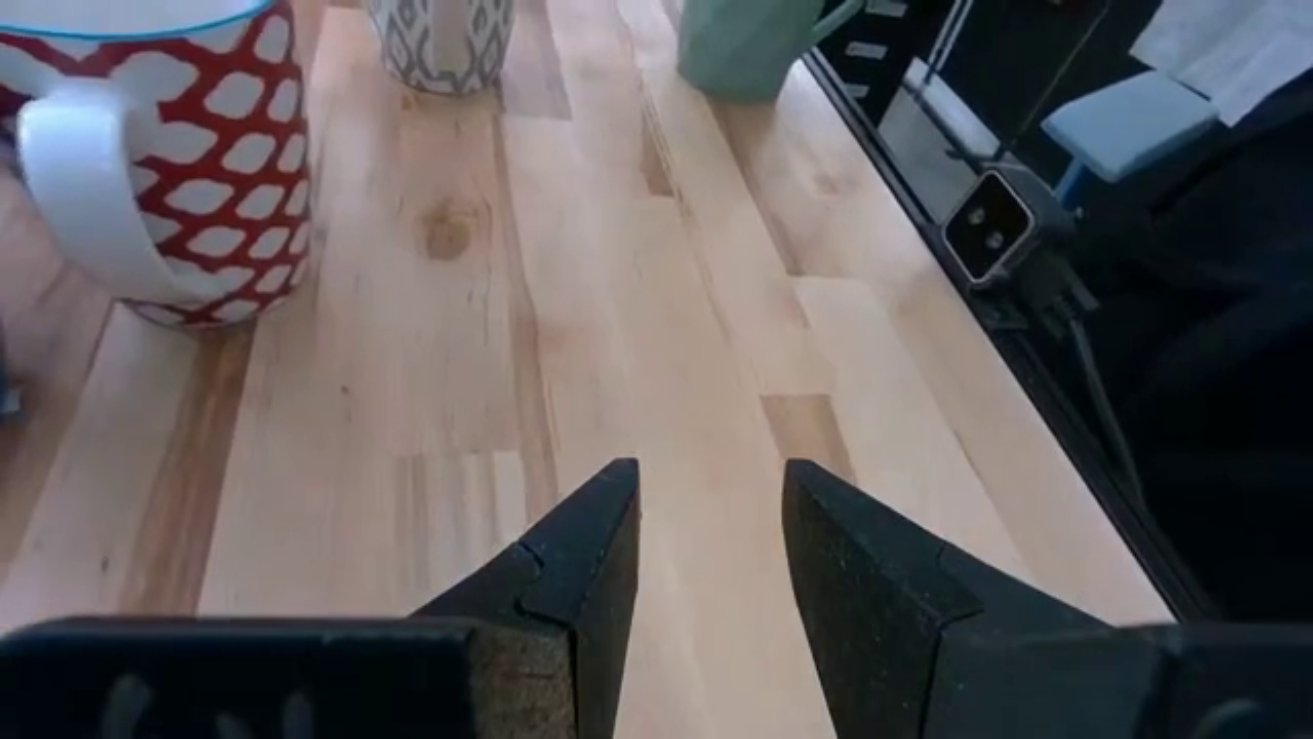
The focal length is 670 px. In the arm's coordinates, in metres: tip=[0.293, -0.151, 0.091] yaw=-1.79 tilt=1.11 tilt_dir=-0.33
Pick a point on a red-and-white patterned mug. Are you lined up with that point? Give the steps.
Red-and-white patterned mug: pixel (152, 111)
Going straight down, the gripper lands at: (619, 690)
Offset right in the picture ~ -0.134 m
Offset up in the picture ~ 0.094 m
Picture right, in the arm's axes = (cos(yaw), sin(yaw)) = (cos(-1.79), sin(-1.79)) = (-0.217, -0.976)
Picture up, in the arm's axes = (-sin(yaw), cos(yaw)) = (0.976, -0.217)
Move = offset right * picture right + offset up * picture up = -0.134 * (-0.217, -0.976) + 0.094 * (0.976, -0.217) = (0.121, 0.110) m
New position = tip + move = (0.293, -0.151) + (0.121, 0.110) = (0.414, -0.041) m
Length of the move = sqrt(0.121**2 + 0.110**2) = 0.164 m
Lined up (within 0.02 m)? 0.164 >= 0.02, so no
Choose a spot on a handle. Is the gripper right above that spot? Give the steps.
Handle: pixel (74, 132)
Going straight down, the gripper lands at: (619, 690)
Offset right in the picture ~ -0.138 m
Offset up in the picture ~ 0.074 m
Picture right, in the arm's axes = (cos(yaw), sin(yaw)) = (cos(-1.79), sin(-1.79)) = (-0.217, -0.976)
Picture up, in the arm's axes = (-sin(yaw), cos(yaw)) = (0.976, -0.217)
Move = offset right * picture right + offset up * picture up = -0.138 * (-0.217, -0.976) + 0.074 * (0.976, -0.217) = (0.102, 0.119) m
New position = tip + move = (0.293, -0.151) + (0.102, 0.119) = (0.395, -0.032) m
Length of the move = sqrt(0.102**2 + 0.119**2) = 0.157 m
Lined up (within 0.02 m)? 0.157 >= 0.02, so no
